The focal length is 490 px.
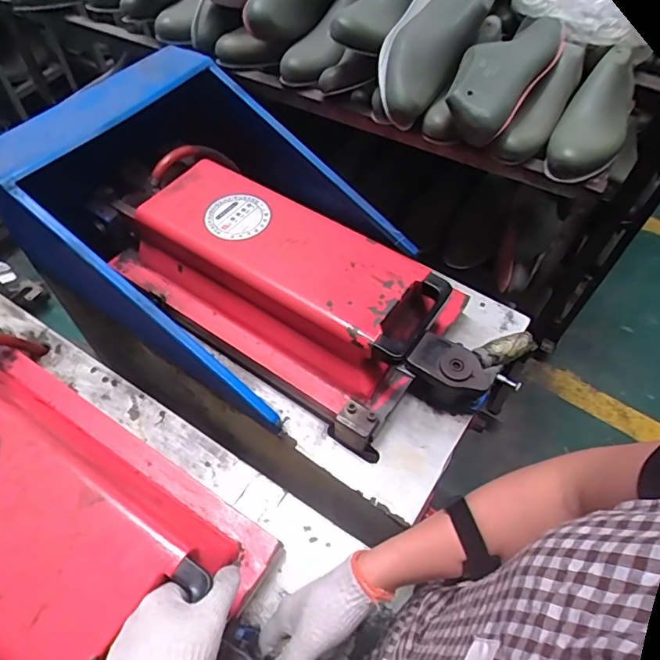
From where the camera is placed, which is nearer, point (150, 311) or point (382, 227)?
point (150, 311)

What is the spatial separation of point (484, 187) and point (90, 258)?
656 millimetres

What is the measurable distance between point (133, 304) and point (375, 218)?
425 mm

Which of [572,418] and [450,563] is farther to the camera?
[572,418]

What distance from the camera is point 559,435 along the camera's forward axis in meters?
1.675

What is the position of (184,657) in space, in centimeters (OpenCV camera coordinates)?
(-11.5, 26.0, 39.0)

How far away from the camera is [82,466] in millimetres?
528

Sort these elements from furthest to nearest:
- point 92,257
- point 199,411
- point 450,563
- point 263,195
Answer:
point 199,411, point 263,195, point 92,257, point 450,563

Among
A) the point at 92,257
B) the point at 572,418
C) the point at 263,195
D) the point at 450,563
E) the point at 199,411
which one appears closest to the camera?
the point at 450,563

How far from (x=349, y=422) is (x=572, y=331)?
149.3 cm

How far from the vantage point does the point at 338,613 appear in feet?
1.523

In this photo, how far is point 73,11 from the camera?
36.45 inches

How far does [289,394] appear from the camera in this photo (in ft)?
2.339

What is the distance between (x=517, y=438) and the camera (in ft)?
5.354

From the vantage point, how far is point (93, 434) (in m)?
0.632

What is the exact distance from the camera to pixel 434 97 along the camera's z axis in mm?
739

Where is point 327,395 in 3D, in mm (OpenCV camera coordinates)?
(-4, 89, 669)

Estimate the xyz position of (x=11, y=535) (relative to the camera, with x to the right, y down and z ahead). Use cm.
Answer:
(-30.8, 19.9, 47.6)

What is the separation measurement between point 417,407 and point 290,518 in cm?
23.4

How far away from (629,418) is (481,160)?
1.349 metres

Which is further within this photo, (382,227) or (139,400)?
(382,227)

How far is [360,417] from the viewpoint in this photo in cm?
63.9

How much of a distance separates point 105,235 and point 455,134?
0.558 metres
